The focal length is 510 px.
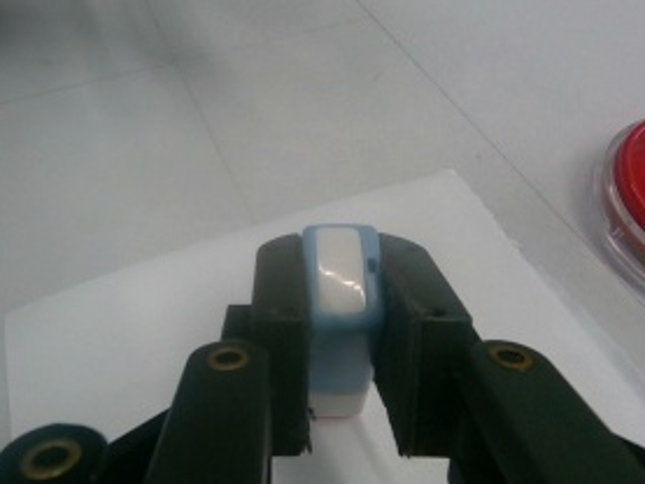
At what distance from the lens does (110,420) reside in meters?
0.121

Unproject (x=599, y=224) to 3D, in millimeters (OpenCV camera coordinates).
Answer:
(88, -6, 167)

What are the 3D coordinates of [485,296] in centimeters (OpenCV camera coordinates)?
(4.6, 1.6, 14.8)

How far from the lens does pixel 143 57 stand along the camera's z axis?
208 millimetres

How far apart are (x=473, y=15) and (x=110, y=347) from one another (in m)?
0.211

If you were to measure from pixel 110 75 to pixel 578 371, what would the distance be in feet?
0.637

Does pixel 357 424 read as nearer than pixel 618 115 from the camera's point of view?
Yes

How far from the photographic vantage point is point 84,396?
12.4 centimetres

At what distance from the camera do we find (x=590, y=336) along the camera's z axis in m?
0.143

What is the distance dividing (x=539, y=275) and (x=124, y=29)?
195 millimetres

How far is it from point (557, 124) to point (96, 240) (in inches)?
6.66

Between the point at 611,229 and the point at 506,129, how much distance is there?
5.3cm

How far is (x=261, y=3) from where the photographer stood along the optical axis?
0.237m

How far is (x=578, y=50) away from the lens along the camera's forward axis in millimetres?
225

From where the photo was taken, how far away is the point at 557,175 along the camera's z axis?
0.179 metres

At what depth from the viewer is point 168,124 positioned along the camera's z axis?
7.28 inches

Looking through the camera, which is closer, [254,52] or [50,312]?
[50,312]

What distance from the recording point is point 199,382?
62mm

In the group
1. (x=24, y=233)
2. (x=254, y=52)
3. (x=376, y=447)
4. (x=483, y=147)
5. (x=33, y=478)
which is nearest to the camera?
(x=33, y=478)

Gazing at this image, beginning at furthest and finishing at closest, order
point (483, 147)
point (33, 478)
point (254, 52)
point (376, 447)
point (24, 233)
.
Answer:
point (254, 52) > point (483, 147) > point (24, 233) > point (376, 447) > point (33, 478)

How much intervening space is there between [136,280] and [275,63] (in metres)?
0.113

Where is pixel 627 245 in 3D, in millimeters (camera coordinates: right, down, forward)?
(91, 1, 157)

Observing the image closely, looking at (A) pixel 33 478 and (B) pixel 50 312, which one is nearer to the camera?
(A) pixel 33 478
